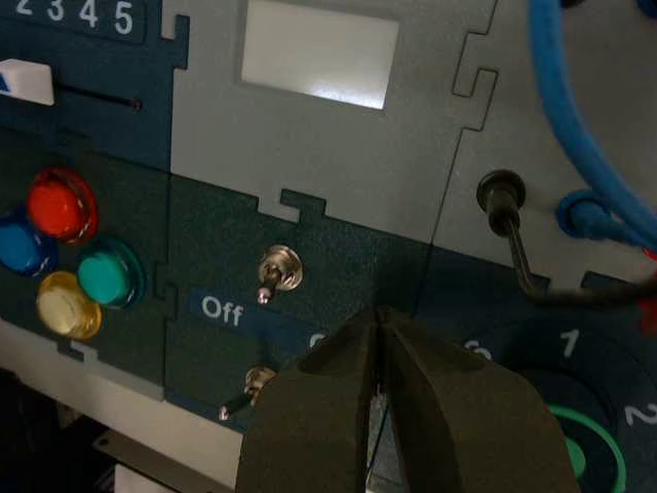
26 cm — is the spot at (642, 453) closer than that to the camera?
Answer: yes
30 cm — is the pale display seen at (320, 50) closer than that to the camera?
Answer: yes
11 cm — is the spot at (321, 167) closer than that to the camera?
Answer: no
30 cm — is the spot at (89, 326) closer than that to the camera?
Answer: yes
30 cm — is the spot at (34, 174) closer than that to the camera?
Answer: yes
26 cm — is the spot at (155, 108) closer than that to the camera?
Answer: yes
